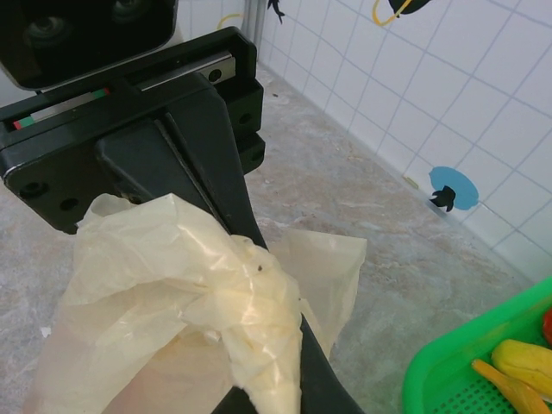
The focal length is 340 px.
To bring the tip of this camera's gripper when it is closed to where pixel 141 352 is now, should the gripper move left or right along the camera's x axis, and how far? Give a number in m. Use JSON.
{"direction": "left", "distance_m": 0.041}

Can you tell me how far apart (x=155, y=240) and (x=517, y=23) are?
0.53 metres

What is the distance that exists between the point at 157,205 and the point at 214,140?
0.04 meters

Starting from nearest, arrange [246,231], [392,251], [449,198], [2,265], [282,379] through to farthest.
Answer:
[282,379]
[246,231]
[2,265]
[392,251]
[449,198]

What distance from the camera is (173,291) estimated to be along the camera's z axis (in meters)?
0.09

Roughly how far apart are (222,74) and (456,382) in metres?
0.40

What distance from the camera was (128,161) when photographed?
0.10m

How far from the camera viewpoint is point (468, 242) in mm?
522

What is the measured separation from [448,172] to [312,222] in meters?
0.26

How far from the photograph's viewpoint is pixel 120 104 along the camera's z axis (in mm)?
111

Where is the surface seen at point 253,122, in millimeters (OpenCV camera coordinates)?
(-13, -42, 166)

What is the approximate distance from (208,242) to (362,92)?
628 millimetres

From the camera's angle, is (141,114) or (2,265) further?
(2,265)

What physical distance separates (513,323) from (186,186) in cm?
39.7

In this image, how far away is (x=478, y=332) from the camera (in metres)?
0.31

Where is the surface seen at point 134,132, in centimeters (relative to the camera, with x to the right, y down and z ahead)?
(-4.6, -2.4, 10.7)

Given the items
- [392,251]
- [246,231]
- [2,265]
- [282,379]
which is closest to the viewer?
[282,379]

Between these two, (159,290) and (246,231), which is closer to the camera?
(159,290)

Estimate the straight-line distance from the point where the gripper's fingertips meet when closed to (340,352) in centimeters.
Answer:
31.3

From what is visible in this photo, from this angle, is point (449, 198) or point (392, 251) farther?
point (449, 198)

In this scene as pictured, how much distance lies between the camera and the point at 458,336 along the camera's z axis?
0.31 metres

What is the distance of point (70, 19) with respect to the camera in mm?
81

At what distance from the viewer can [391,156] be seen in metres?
0.64

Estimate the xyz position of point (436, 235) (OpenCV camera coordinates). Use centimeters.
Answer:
(24.4, 4.4, 52.0)

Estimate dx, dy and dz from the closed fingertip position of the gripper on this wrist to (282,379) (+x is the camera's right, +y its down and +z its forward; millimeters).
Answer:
(-1, -4, -35)

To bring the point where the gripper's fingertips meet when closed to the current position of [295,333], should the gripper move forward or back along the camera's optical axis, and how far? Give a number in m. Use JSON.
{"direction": "back", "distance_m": 0.020}

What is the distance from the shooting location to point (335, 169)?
58.4 cm
